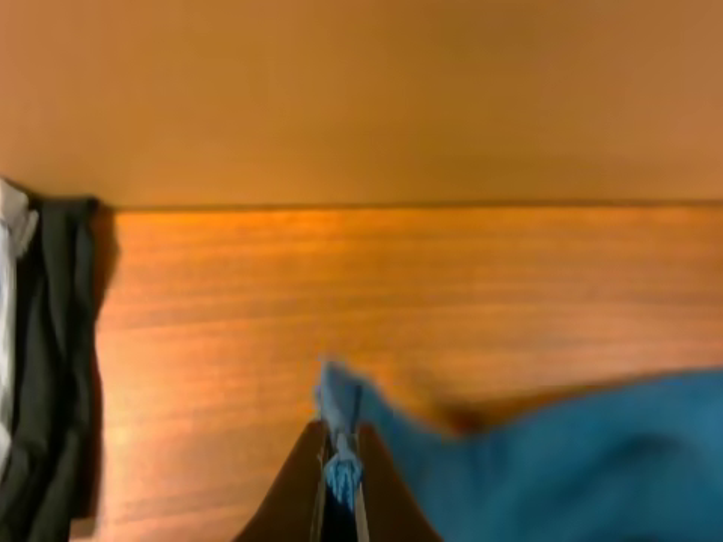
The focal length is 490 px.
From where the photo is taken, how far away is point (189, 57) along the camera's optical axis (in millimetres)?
245

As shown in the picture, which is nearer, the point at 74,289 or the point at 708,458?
the point at 74,289

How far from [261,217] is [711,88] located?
338 millimetres

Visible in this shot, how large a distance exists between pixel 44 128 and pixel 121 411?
20.7cm

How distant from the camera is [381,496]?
6.5cm

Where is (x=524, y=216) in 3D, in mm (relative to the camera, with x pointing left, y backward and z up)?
(-156, -472, 53)

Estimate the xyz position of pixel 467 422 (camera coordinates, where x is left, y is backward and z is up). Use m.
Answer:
(-0.086, -0.398, -0.123)

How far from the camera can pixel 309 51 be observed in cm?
24.9

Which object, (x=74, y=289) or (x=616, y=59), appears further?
(x=74, y=289)

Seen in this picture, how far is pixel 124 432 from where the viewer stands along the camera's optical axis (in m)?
0.358

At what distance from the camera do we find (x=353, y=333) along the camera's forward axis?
0.409 meters

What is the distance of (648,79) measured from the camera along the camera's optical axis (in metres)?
0.294

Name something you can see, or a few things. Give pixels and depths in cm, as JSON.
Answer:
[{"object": "black garment", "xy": [57, 347], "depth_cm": 34.7}]

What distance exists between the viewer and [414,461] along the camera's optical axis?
37.6 cm

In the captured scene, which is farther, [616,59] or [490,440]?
[490,440]

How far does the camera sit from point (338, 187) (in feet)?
1.327

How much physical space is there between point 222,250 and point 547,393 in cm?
30.2

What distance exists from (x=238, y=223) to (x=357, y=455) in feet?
1.222
